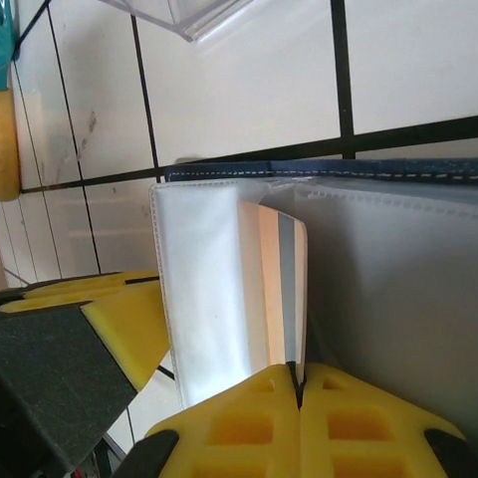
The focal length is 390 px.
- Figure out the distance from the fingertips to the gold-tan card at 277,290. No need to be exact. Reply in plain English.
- Distance from the fingertips to the gold-tan card at 277,290: 0.03 metres.
